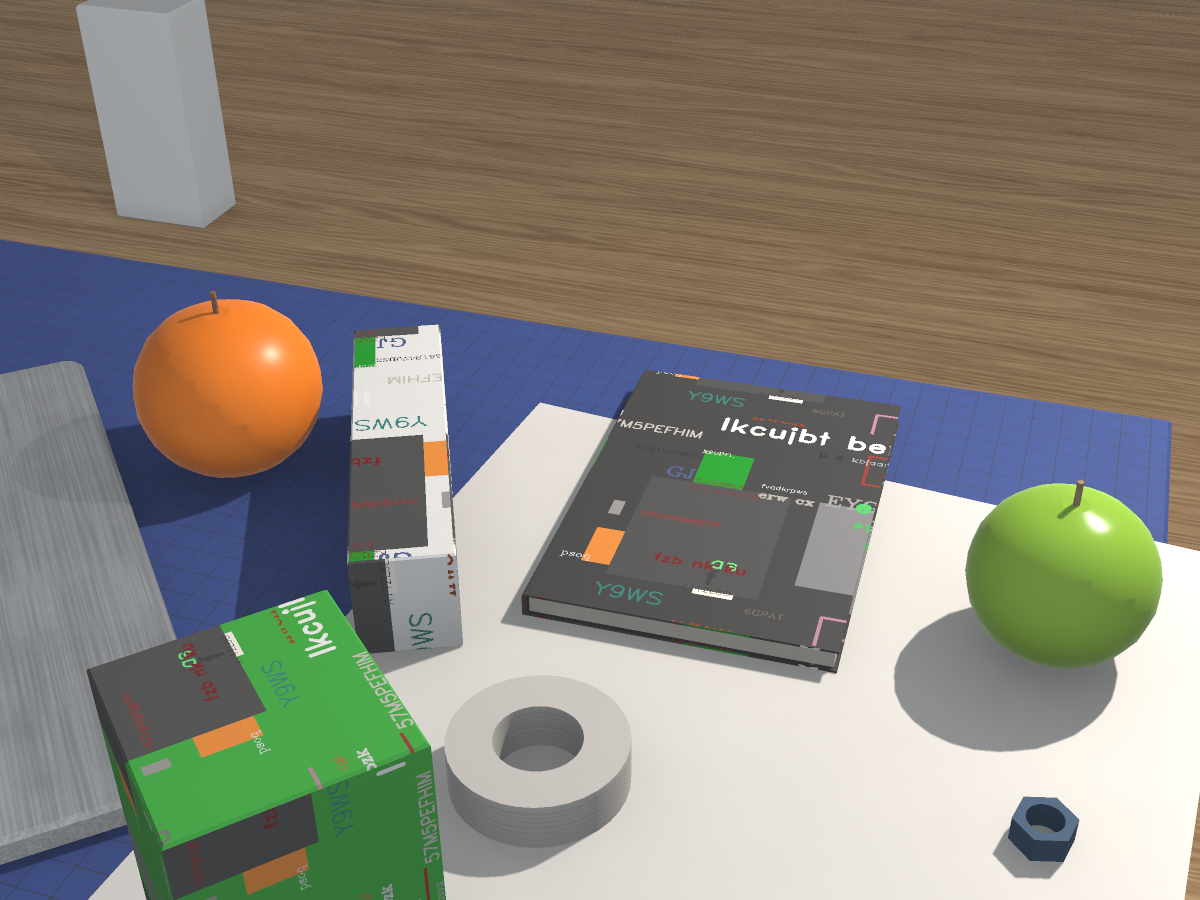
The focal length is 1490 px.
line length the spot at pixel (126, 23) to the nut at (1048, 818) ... 99 in
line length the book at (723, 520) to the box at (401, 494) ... 5 in
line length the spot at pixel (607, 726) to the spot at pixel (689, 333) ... 78 in
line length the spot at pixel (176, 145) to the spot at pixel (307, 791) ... 101 in
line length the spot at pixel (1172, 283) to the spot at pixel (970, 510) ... 84 in
